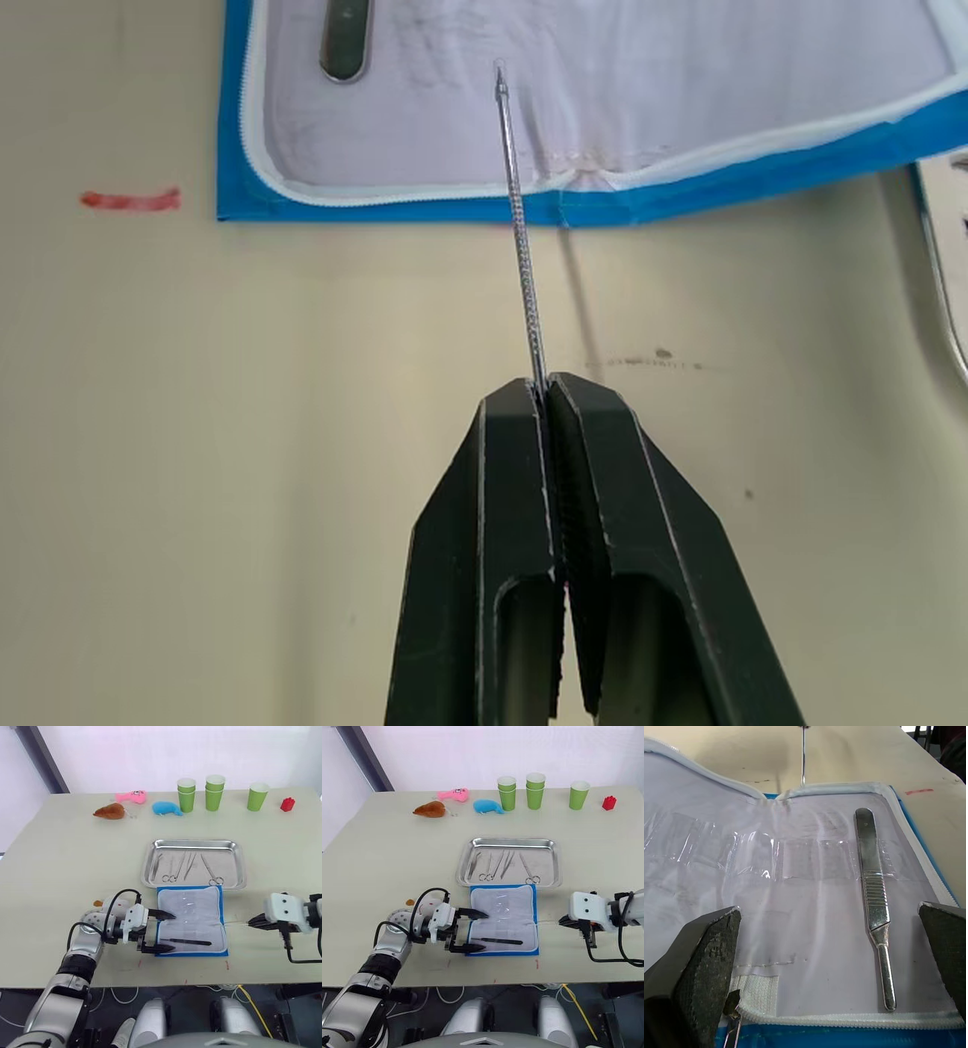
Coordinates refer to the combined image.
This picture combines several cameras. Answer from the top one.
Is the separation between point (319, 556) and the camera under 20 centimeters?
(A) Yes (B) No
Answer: A
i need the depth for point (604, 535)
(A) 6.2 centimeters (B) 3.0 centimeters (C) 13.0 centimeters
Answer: A
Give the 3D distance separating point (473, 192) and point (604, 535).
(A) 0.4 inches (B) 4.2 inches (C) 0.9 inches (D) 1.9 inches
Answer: B
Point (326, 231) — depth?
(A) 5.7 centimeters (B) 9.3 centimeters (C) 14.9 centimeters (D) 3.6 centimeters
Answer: C
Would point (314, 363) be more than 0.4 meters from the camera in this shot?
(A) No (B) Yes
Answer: A
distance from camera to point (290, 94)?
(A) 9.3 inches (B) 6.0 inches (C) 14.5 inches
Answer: B
